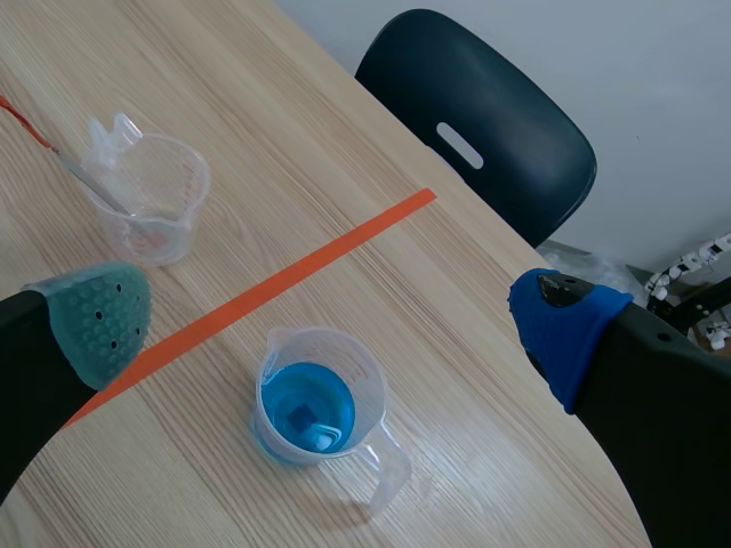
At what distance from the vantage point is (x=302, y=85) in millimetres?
619

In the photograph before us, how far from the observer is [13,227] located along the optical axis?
1.243 ft

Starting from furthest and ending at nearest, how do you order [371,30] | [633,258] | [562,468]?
1. [633,258]
2. [371,30]
3. [562,468]

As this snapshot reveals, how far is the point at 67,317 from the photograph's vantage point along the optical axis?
0.083 metres

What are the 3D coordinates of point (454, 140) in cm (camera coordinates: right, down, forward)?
(14.5, -23.5, 80.1)

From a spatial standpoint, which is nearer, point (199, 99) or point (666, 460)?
point (666, 460)

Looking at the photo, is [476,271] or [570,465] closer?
[570,465]

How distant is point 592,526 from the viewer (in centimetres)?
42.4

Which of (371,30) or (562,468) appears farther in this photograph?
(371,30)

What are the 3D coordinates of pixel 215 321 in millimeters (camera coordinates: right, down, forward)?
(-141, 45, 400)

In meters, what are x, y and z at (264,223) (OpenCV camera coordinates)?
(-0.115, -0.051, 0.474)

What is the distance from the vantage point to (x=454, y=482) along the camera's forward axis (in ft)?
1.312

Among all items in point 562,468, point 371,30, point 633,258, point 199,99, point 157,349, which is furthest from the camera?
point 633,258

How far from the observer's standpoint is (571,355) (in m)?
0.092

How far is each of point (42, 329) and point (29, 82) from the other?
1.740ft

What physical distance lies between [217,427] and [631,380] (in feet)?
1.120

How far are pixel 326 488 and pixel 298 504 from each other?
2.5cm

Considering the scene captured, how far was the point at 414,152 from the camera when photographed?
627 mm

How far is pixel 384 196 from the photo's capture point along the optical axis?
0.560 m

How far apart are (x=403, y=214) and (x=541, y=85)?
0.902 m

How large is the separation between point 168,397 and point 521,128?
61.9 cm

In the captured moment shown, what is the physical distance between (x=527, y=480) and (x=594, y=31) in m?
1.131

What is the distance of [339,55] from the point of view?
119.8cm
